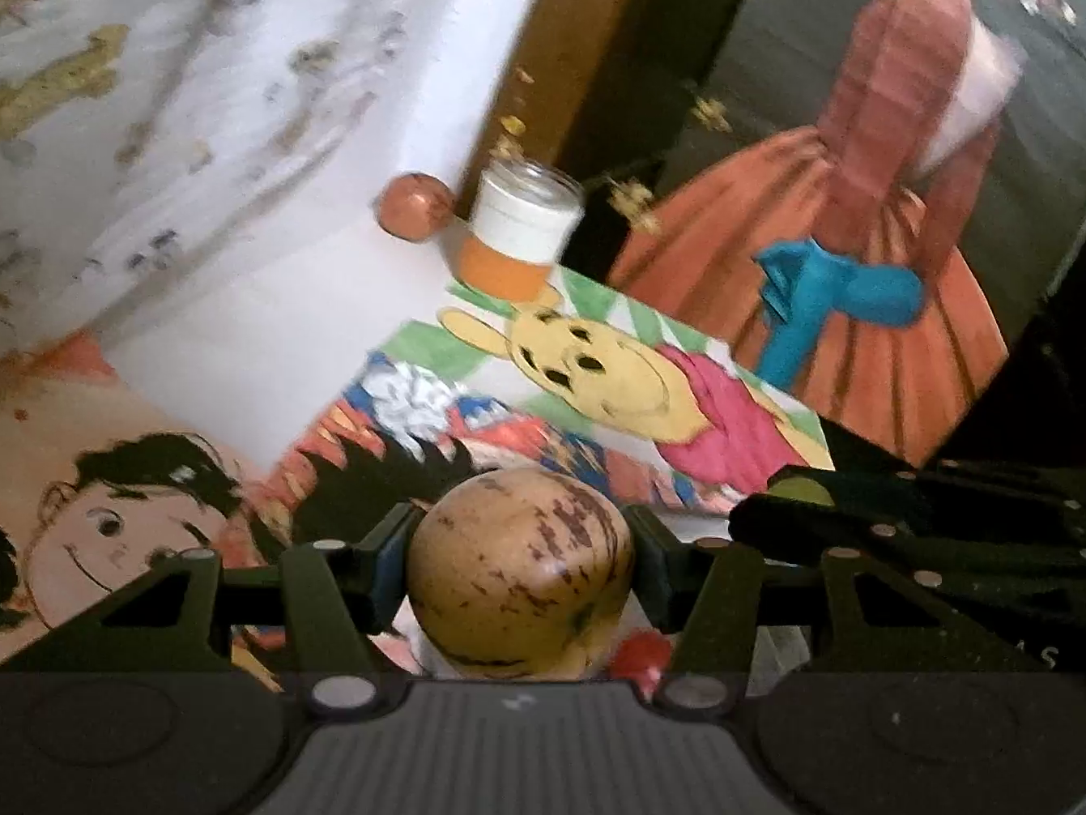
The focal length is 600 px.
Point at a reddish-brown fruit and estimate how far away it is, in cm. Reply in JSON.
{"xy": [415, 206], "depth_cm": 50.7}
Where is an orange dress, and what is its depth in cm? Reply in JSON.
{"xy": [879, 216], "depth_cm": 66.7}
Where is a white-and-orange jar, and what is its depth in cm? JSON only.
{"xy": [521, 232], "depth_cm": 46.5}
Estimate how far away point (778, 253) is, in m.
0.73
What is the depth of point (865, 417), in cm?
79.5
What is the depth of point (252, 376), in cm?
31.5
